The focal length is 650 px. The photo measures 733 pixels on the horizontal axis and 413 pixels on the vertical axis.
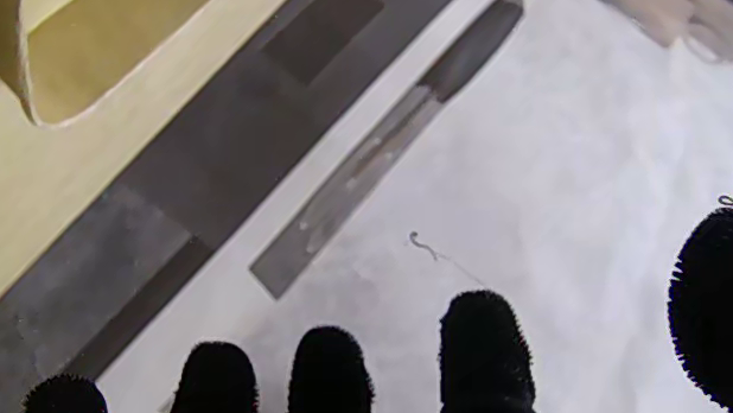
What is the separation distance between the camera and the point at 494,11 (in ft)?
2.15

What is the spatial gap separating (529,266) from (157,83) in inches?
12.80

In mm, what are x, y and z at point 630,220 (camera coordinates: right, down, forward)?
(239, 13, 591)

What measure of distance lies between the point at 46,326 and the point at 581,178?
0.46 m

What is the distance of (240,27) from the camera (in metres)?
0.53

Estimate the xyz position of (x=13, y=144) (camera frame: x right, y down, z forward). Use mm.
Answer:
(-176, -31, 323)

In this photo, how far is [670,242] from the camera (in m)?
0.59

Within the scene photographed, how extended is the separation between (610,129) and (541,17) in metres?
0.14

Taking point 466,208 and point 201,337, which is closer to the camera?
point 201,337

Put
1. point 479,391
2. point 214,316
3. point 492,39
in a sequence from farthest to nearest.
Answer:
point 492,39 > point 214,316 > point 479,391

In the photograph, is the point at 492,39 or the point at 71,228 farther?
the point at 492,39

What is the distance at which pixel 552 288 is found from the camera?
0.54m

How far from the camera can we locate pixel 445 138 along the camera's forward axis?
57.6 centimetres

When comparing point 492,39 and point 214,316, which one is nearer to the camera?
point 214,316

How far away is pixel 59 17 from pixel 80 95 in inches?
1.53

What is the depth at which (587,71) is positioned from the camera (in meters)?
0.66

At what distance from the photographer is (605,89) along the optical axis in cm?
65.2

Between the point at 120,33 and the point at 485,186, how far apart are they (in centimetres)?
35.8

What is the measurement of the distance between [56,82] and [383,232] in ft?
1.01

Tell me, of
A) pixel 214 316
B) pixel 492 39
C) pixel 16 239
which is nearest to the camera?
pixel 16 239

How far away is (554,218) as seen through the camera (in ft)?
1.87

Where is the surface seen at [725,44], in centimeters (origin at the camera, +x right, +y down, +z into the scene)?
(39.2, -17.6, 72.7)

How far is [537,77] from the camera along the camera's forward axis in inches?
24.90
